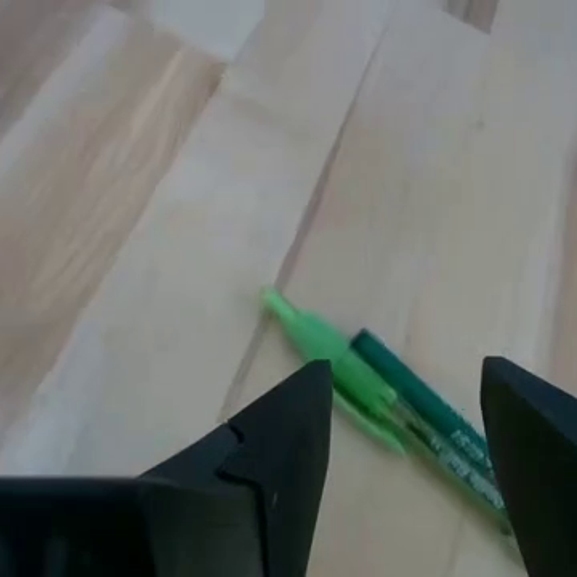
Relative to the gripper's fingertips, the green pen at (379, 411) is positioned 6 millimeters left, 26 millimeters down and 30 millimeters forward.
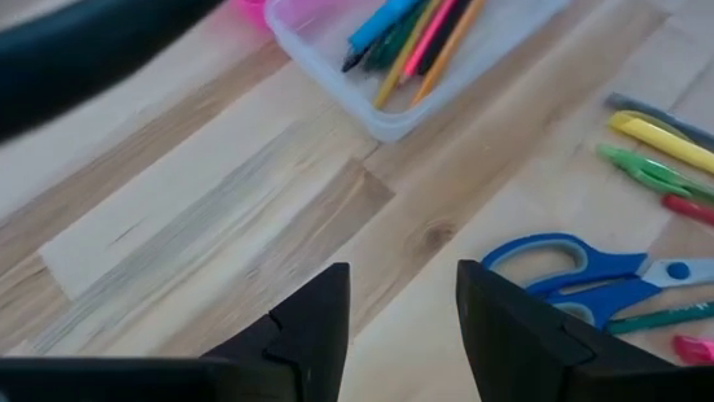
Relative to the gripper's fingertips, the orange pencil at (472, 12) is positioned 69 millimeters right, 87 millimeters up and 252 millimeters forward.
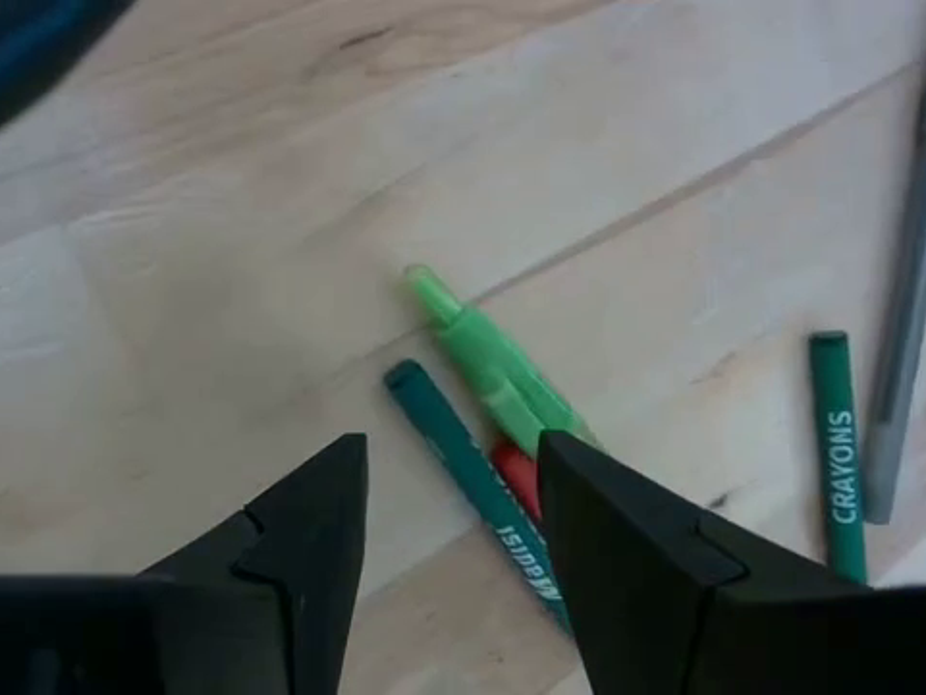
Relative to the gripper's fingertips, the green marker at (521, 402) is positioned 14 millimeters right, 3 millimeters up and 19 millimeters forward.
